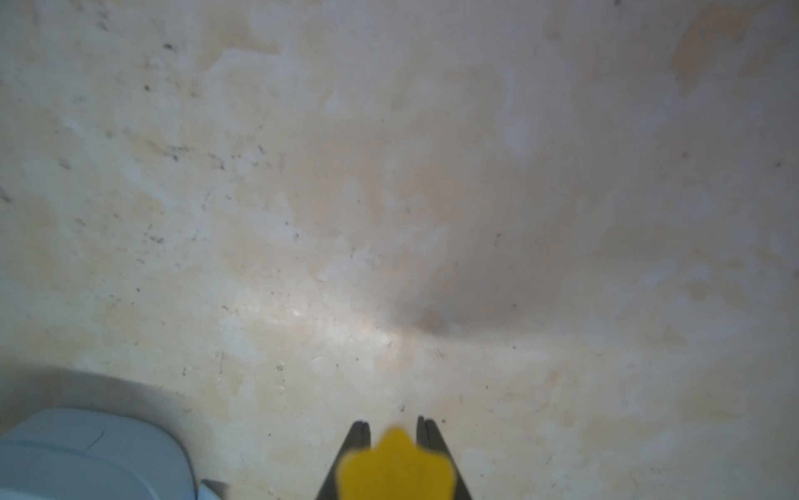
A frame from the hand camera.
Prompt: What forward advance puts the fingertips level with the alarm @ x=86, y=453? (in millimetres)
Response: 15 mm

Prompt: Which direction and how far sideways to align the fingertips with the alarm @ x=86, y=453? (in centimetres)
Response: left 14.4 cm

